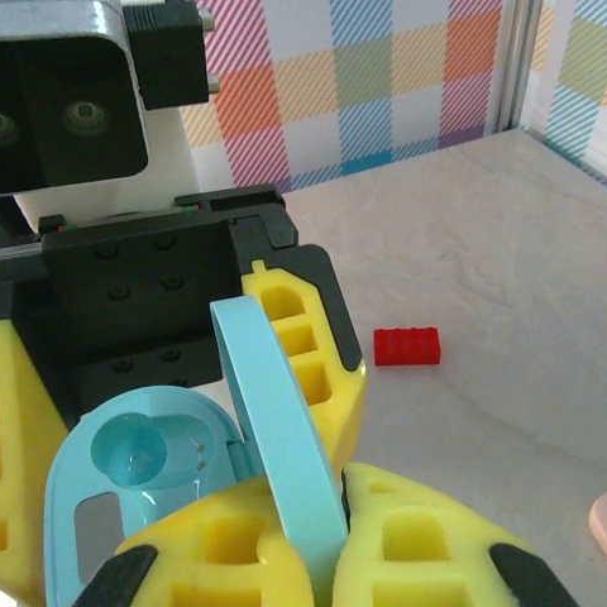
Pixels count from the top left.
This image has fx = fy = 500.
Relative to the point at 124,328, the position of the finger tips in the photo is lower.
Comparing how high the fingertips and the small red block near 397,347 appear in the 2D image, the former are lower.
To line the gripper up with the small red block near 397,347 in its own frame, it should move 7.8 cm right and 17.6 cm down.
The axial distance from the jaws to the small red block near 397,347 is 34.6 cm.
